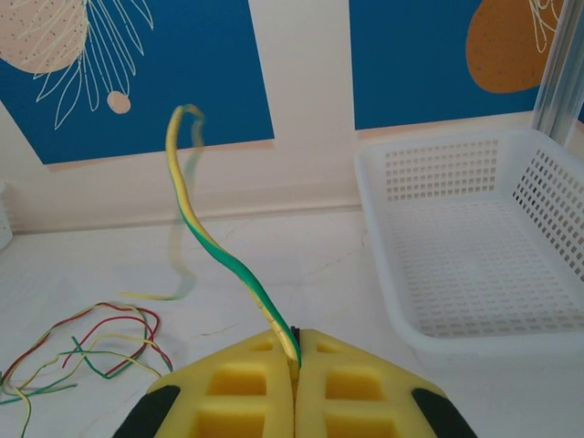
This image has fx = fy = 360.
- Compare the depth of point (351, 391) and point (219, 31); which is closer to the camera?
- point (351, 391)
- Camera distance of point (20, 397)?
- approx. 41.5 cm
- Compute the norm of the vector from point (46, 151) to point (219, 31).
- approx. 37.1 cm
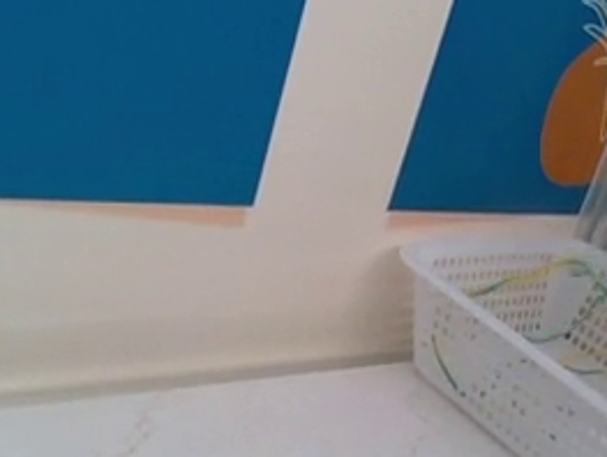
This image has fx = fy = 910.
- Camera distance of point (197, 259)?
- approx. 66.7 cm
- Compute the norm of the vector from point (197, 259) to point (98, 395).
- approx. 11.8 cm
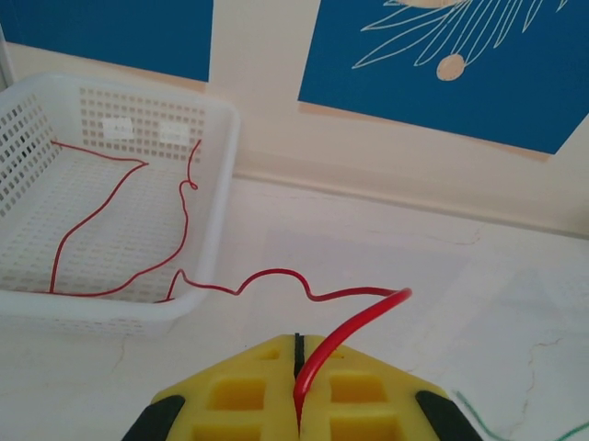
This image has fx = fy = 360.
- Camera distance of point (121, 335)?
- approx. 33.5 cm
- Compute the norm of the vector from point (256, 110) to point (28, 294).
- approx. 36.4 cm
